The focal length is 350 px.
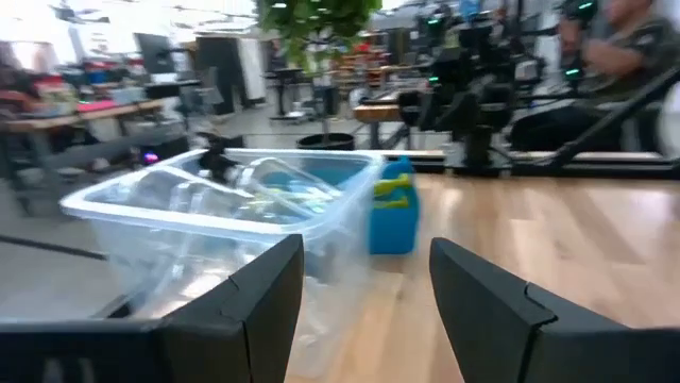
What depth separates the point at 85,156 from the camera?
278.2 cm

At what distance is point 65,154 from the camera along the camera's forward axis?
2.691 meters

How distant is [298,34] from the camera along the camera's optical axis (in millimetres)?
572

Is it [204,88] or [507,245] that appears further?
[204,88]

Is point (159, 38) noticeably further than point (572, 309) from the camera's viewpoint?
Yes

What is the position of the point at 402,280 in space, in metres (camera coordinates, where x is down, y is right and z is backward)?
(0.092, 0.064, -0.369)

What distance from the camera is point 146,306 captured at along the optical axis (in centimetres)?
34.4

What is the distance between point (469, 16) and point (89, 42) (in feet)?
13.294

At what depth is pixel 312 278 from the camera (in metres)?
0.269

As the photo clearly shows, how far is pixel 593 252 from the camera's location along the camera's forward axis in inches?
14.89

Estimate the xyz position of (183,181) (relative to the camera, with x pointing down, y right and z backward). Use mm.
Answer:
(-12, -149, -320)

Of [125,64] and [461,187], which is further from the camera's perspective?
[125,64]

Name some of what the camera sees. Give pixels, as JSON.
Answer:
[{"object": "clear bin", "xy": [213, 207]}]

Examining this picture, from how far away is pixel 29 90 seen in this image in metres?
2.529

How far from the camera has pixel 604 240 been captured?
0.395 m

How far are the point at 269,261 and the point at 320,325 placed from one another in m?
0.246

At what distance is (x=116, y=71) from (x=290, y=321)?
396.8cm

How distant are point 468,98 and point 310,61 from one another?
0.276 meters
